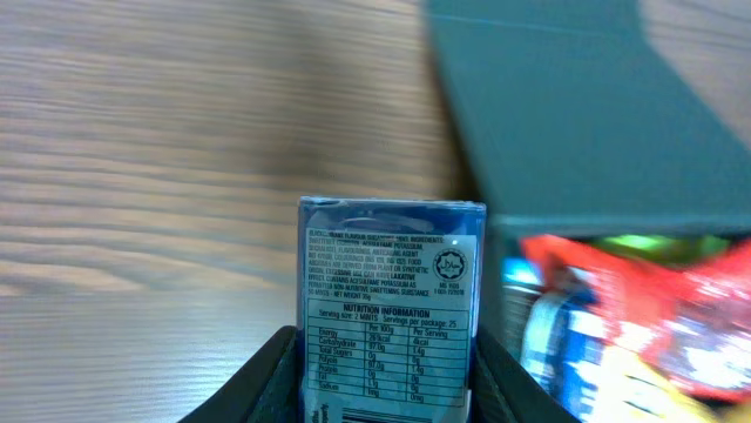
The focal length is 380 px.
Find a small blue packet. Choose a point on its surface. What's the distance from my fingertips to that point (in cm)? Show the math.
Where the fingertips would meet: at (374, 347), depth ≈ 9.5 cm
Small blue packet: at (390, 254), depth ≈ 7.4 cm
Forward = object depth − fingertip depth = 7.4 − 9.5 = -2.1 cm
Right of the fingertips ≈ 0.3 cm
Down from the fingertips ≈ -2.6 cm
Distance = √(forward² + right² + down²) = √((-2.1)² + 0.3² + (-2.6)²) = 3.4 cm
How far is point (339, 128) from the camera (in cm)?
25.3
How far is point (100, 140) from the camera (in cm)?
22.1
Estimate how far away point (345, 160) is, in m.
0.250
